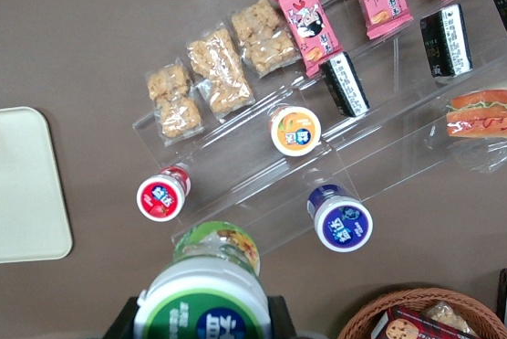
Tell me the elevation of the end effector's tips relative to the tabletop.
I'd estimate 43.1cm.
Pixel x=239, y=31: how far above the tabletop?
Its height is 3.4cm.
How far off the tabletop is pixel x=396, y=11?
Its height is 6.1cm.
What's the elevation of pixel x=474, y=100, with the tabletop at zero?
Its height is 18.0cm.
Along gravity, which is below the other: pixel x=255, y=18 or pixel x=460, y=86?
Pixel x=255, y=18 is lower.
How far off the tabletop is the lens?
It's 56.9cm up.
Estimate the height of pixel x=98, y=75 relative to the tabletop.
It's 0.0cm up.
